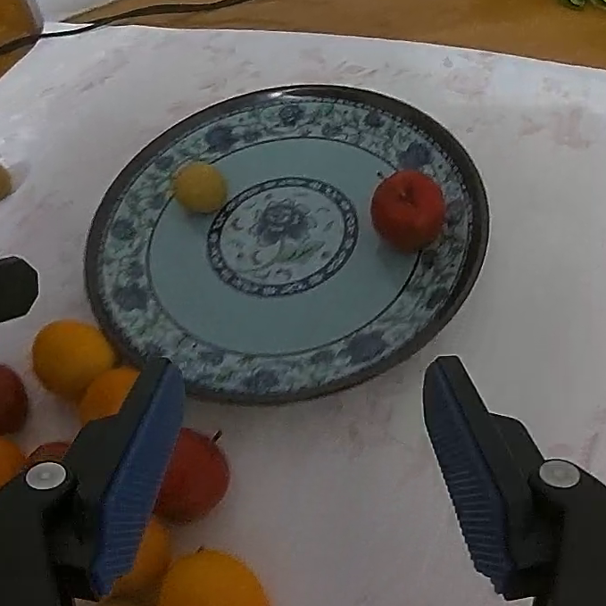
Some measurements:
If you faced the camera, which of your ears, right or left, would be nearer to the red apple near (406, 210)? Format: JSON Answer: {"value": "left"}
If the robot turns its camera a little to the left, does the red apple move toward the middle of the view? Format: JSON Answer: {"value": "no"}
